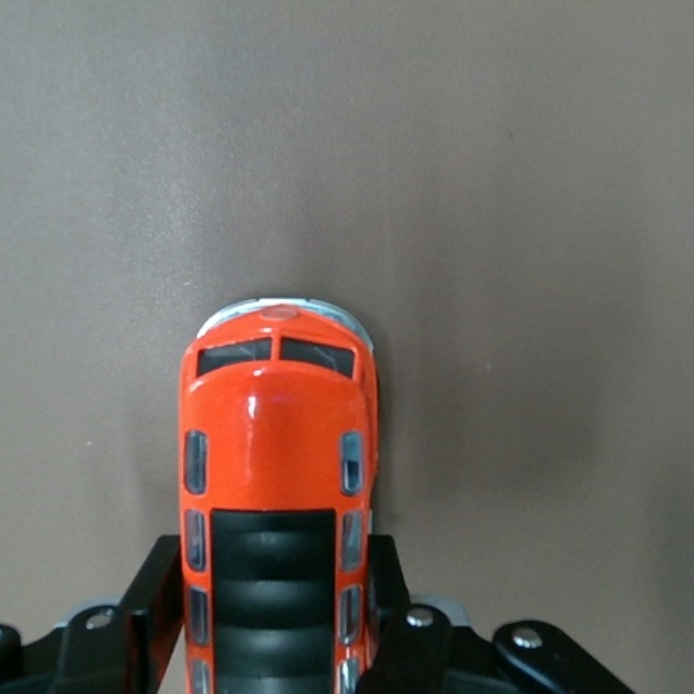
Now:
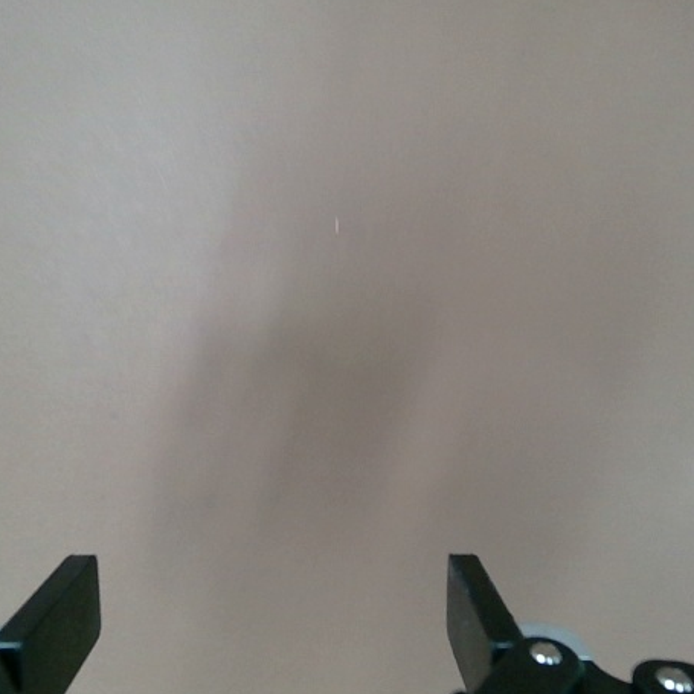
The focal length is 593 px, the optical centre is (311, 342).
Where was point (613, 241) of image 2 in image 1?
out of view
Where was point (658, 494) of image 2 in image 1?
out of view
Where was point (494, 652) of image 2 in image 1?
on the gripper
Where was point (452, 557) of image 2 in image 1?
on the gripper
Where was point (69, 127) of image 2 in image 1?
out of view
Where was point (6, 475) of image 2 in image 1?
out of view
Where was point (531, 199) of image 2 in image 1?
[644, 448]
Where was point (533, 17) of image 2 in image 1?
[526, 111]
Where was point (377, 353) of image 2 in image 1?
out of view
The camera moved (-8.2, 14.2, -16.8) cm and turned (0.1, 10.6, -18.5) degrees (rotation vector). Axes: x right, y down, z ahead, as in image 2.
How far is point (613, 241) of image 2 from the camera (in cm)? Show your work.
In image 1: out of view, so can't triangulate
Depth ~ 36.6 cm
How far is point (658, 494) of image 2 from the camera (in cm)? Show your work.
In image 1: out of view, so can't triangulate
Depth ~ 39.8 cm
